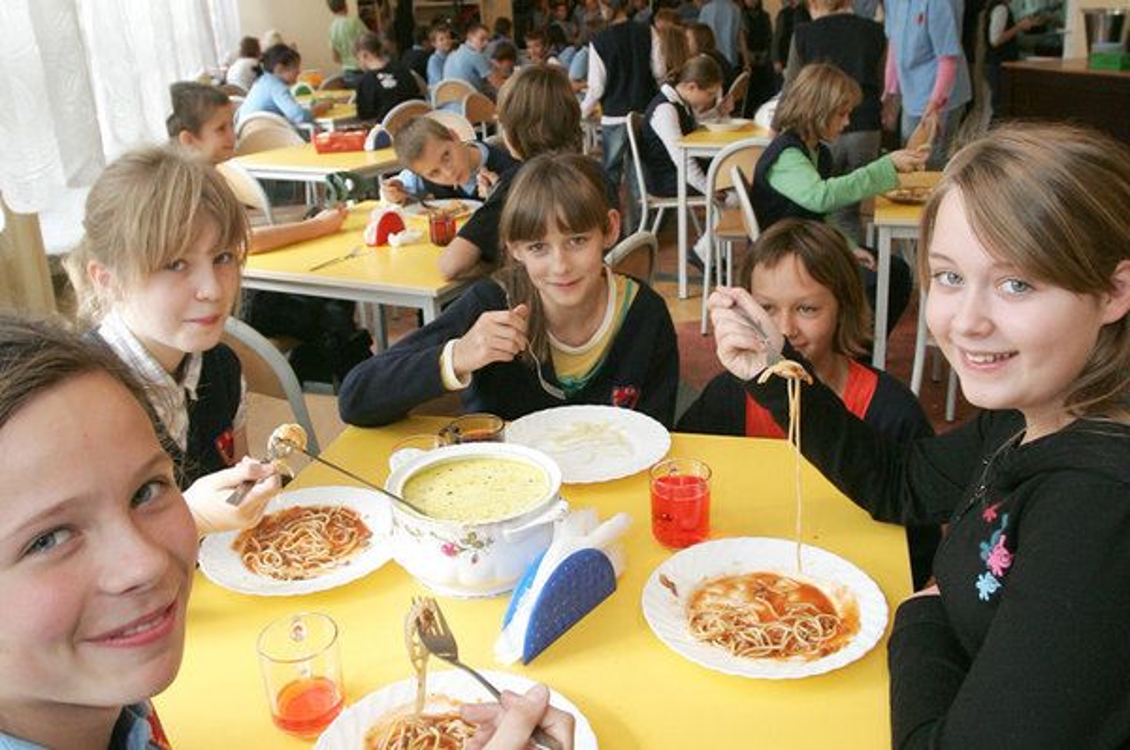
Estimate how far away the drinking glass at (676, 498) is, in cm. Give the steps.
Edges: (678, 458), (678, 549)
Actual size ≈ 13.3 cm
Size in pixels = 549 − 458 = 91 px
Focal length ≈ 970 px
Distance from the camera = focal length × actual size ÷ size in pixels = 970 × 13.3 ÷ 91 = 141.8 cm
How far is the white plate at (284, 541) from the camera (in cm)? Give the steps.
Edges: (200, 546), (391, 545)
Actual size ≈ 27.3 cm
Size in pixels = √((391 − 200)² + (546 − 545)²) = 191 px
Distance from the camera = focal length × actual size ÷ size in pixels = 970 × 27.3 ÷ 191 = 138.6 cm
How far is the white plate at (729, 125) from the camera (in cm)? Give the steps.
Edges: (701, 124), (750, 121)
Actual size ≈ 28.5 cm
Size in pixels = √((750 − 701)² + (124 − 121)²) = 49 px
Distance from the camera = focal length × actual size ÷ size in pixels = 970 × 28.5 ÷ 49 = 564.2 cm
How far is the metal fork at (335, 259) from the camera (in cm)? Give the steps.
Edges: (309, 271), (362, 249)
Actual size ≈ 19.4 cm
Size in pixels = √((362 − 309)² + (271 − 249)²) = 57 px
Distance from the camera = focal length × actual size ÷ size in pixels = 970 × 19.4 ÷ 57 = 330.1 cm
